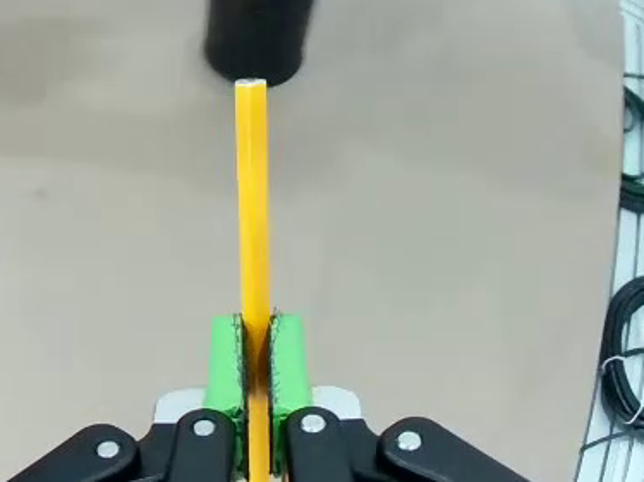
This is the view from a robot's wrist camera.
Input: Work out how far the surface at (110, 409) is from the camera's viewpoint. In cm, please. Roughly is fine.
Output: The camera is 35 cm from the surface at (110, 409).
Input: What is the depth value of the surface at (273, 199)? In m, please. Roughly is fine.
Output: I'd say 0.42 m.
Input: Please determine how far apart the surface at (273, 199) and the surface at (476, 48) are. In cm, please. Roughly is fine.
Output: approx 24 cm
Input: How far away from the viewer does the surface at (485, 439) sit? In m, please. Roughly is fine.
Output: Close to 0.38 m.
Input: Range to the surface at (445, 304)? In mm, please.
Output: 413 mm or so.
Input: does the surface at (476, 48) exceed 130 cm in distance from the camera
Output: Nope.
